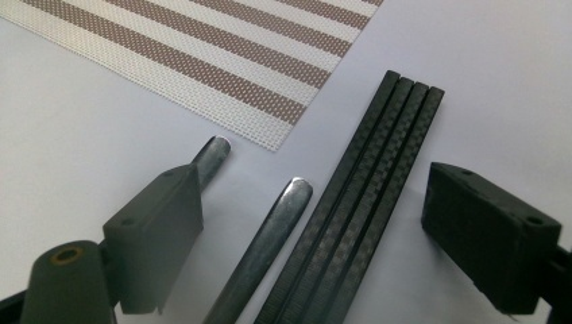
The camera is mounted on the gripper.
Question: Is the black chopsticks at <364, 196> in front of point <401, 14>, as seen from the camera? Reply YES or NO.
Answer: YES

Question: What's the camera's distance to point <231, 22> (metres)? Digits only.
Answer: 0.153

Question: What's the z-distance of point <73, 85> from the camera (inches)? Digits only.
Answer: 5.3

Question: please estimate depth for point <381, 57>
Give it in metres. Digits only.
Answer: 0.139

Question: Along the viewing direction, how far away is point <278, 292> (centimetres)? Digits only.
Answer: 8.8

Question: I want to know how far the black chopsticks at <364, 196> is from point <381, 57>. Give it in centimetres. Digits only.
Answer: 7.5

